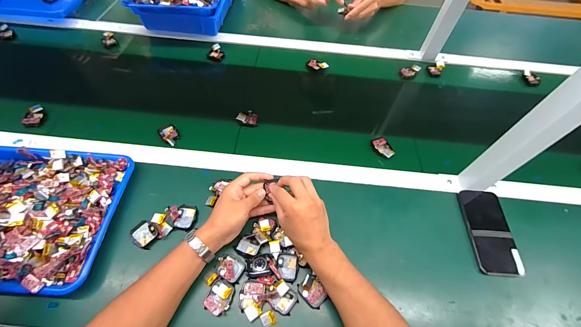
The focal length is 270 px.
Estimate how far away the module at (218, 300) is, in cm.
42.2
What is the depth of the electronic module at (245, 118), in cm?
63.2
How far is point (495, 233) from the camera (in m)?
0.50
